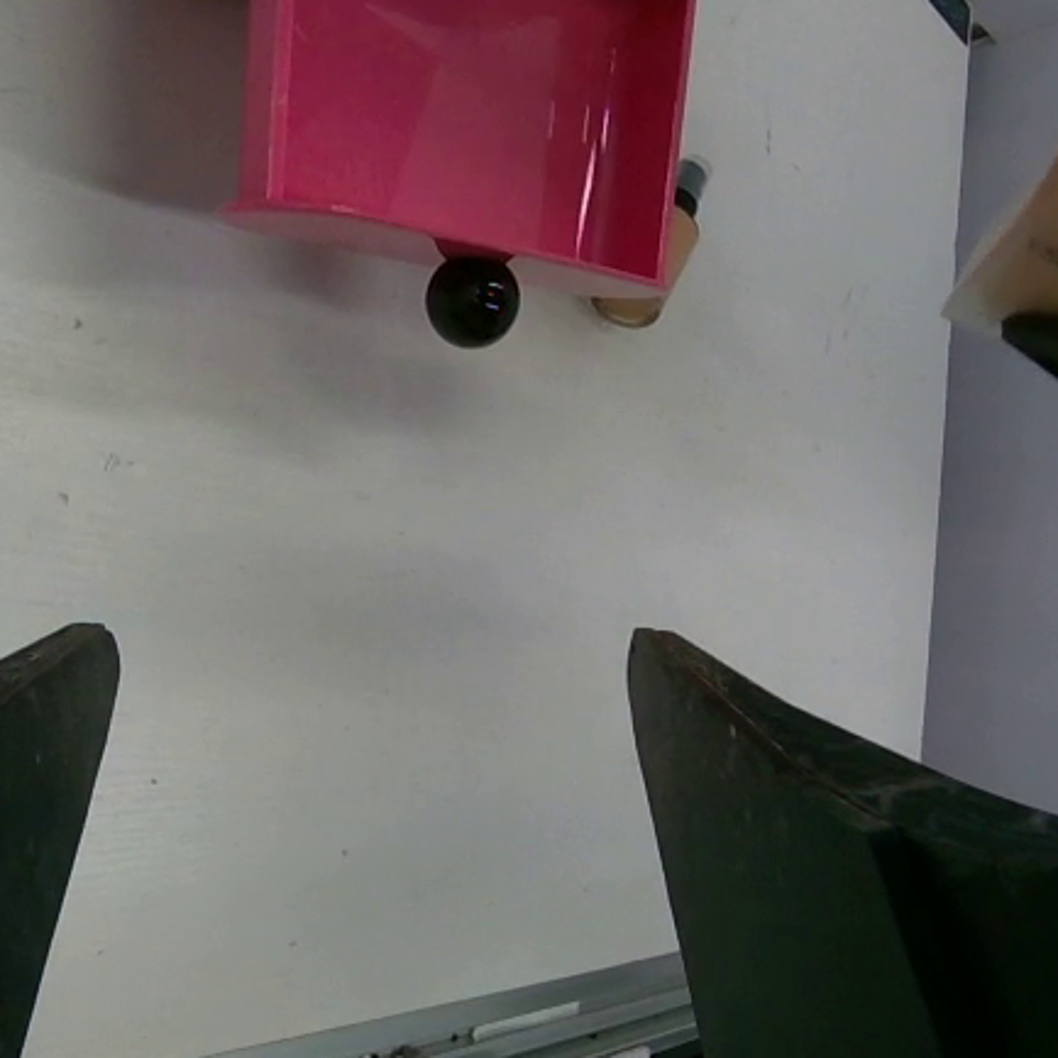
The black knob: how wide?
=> Maybe 3.0 centimeters.
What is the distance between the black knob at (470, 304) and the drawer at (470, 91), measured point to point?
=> It's about 8.0 centimeters.
